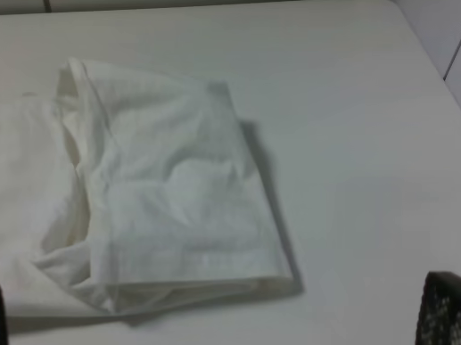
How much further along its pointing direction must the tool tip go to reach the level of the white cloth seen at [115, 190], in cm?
30.0 cm
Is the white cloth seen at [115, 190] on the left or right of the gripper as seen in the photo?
left
